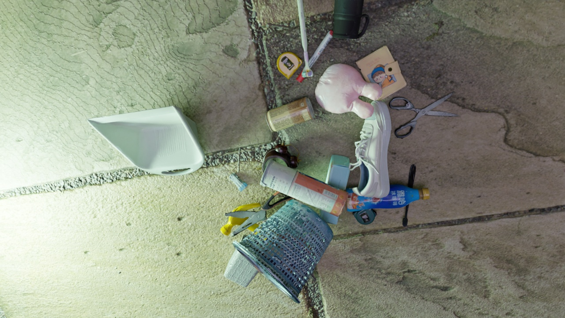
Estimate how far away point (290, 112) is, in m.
1.005
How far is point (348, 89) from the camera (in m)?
0.958
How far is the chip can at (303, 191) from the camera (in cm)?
102.2
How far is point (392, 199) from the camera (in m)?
1.050
